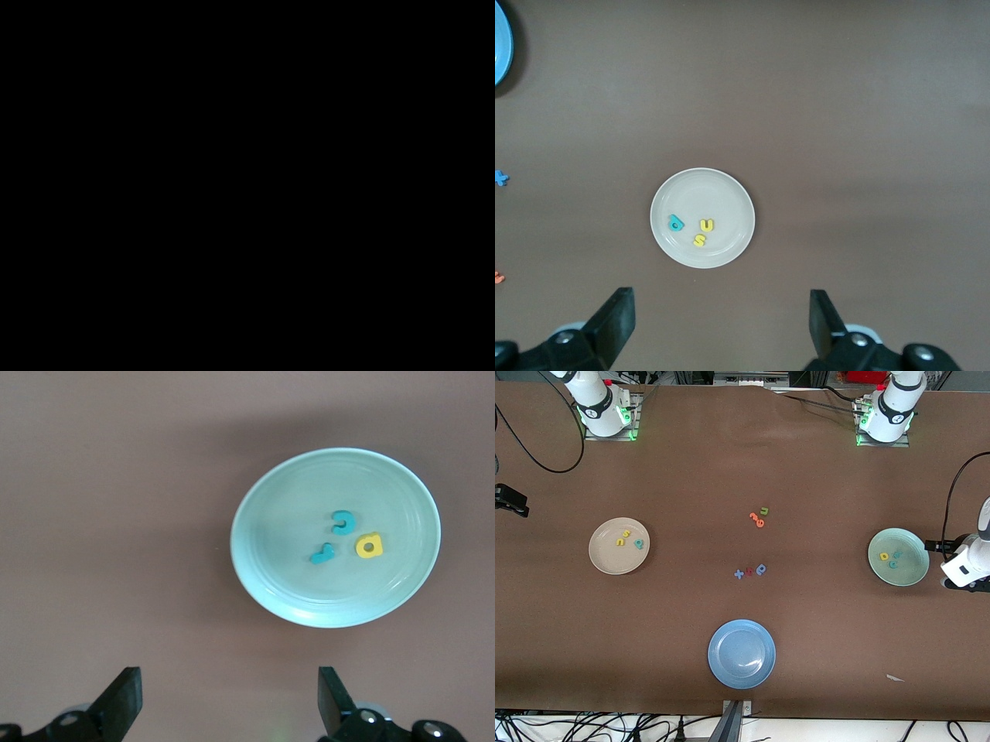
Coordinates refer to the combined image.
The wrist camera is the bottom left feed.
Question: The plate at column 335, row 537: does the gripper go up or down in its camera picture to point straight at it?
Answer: up

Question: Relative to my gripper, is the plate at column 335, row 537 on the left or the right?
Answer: right

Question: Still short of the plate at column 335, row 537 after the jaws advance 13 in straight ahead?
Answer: no

